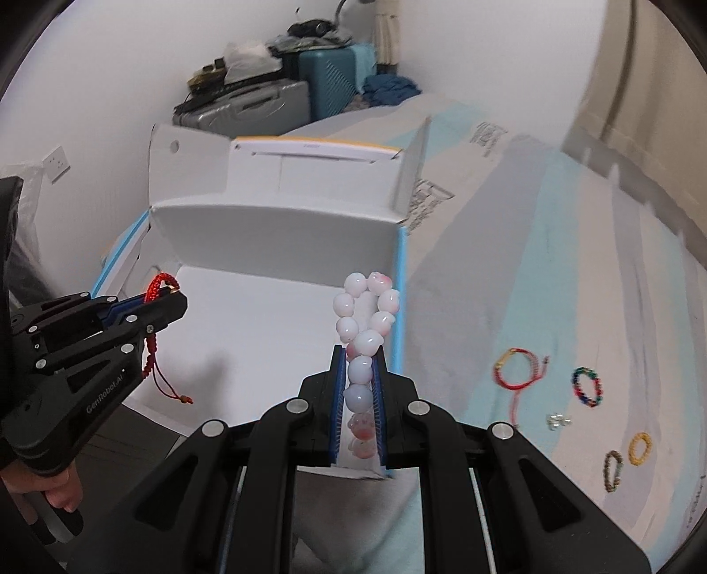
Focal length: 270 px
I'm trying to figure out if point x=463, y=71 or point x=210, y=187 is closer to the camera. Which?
Point x=210, y=187

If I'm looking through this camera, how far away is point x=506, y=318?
349 mm

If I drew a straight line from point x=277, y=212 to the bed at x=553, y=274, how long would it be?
472 mm

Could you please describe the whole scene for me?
A black gripper in the foreground holds a bracelet of pale, rounded beads in front of an open white box, while another black gripper at the left, held by a hand, grasps a red cord. To the right, several bracelets and other small items lie on a striped bedsheet. Suitcases and other belongings are piled up in the background near a white wall.

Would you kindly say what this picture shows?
It shows two black grippers holding pieces of jewellery by an open white box, next to a striped bed with more bracelets on it.

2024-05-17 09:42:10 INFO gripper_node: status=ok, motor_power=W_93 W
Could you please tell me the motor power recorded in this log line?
The recorded motor power is W_93 W.

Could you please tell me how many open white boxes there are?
One box

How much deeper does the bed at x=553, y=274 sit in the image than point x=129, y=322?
312 mm

